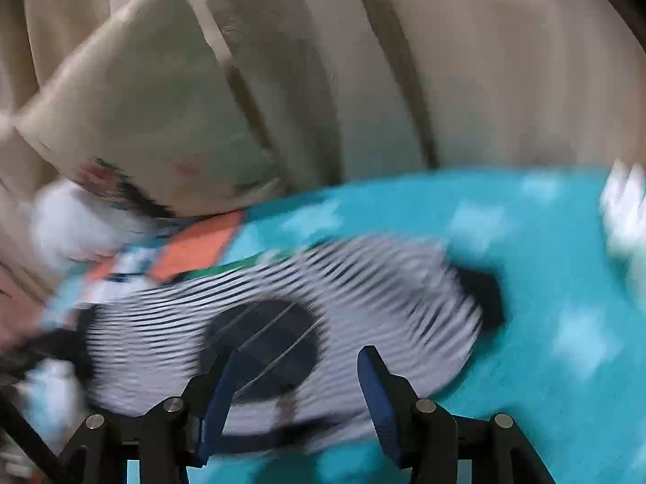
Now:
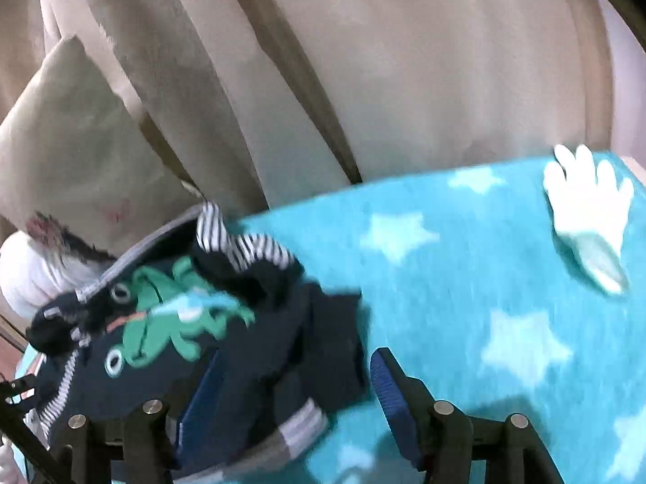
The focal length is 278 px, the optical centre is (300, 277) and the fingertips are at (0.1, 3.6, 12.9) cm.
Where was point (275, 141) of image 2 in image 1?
[368, 119]
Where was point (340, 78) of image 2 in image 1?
[435, 68]
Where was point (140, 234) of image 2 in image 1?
[207, 193]
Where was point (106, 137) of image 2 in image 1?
[190, 87]
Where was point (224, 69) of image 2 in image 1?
[327, 41]
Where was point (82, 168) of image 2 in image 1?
[158, 117]
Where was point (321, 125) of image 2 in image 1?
[411, 109]
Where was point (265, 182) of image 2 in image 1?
[347, 157]
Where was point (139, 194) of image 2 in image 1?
[214, 151]
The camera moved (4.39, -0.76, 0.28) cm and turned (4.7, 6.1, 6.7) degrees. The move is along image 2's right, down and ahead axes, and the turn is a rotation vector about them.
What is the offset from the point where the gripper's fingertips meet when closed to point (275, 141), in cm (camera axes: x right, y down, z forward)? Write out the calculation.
Match in image 1: (368, 119)
Lens distortion: too large to triangulate
Estimated depth ≈ 24.3 cm
Right of the camera ≈ -2.3 cm
Down from the camera ≈ -13.0 cm
Offset = (right, down, depth) − fingertips = (-2.3, -13.0, 24.3) − (0.1, 3.6, 12.9) = (-2.4, -16.6, 11.4) cm
Between the fingers? no
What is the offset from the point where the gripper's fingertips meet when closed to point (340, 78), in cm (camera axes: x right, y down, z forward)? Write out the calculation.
Match in image 1: (435, 68)
Lens distortion: too large to triangulate
Estimated depth ≈ 19.3 cm
Right of the camera ≈ 3.5 cm
Down from the camera ≈ -17.2 cm
Offset = (right, down, depth) − fingertips = (3.5, -17.2, 19.3) − (0.1, 3.6, 12.9) = (3.4, -20.8, 6.4) cm
Between the fingers? no
